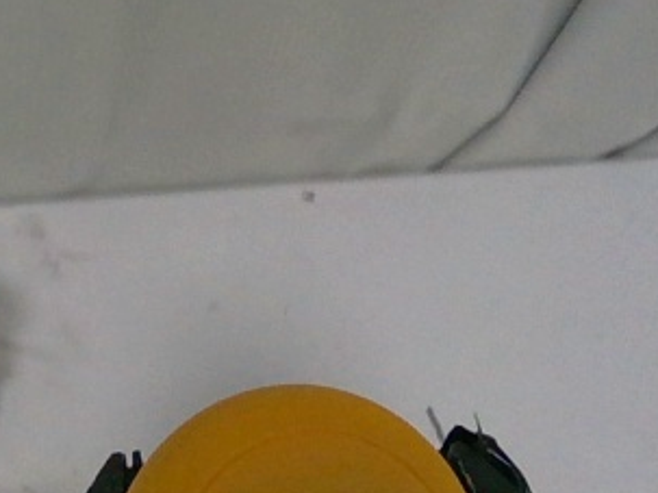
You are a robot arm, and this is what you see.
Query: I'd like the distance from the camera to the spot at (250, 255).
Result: 42.5 cm
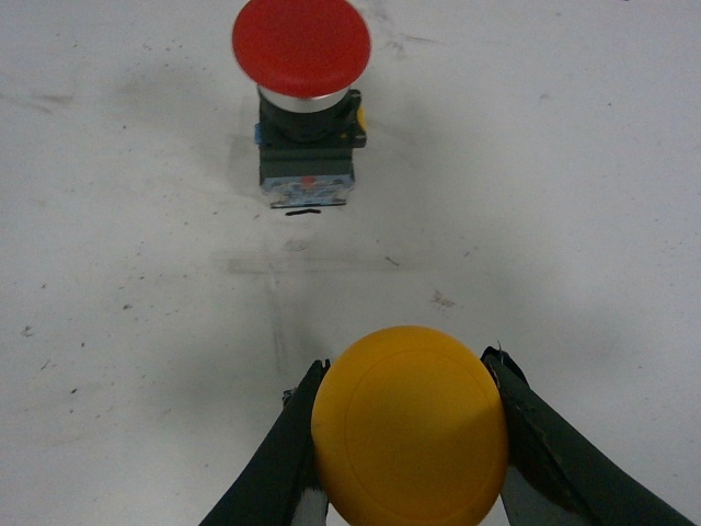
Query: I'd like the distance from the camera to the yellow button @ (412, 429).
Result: 7.3 cm
